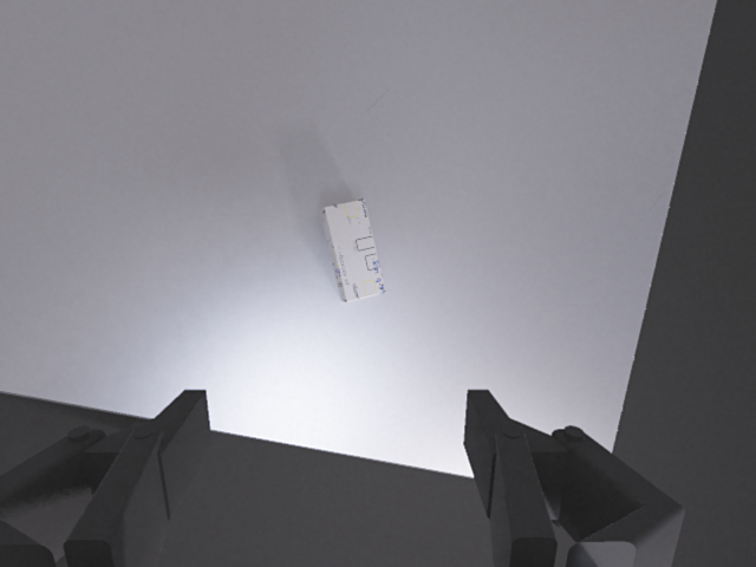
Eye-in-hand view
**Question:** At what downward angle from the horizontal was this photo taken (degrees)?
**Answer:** about 78°

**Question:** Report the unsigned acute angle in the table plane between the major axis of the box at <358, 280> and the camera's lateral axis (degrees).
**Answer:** about 77°

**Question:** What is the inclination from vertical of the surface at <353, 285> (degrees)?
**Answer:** about 90°

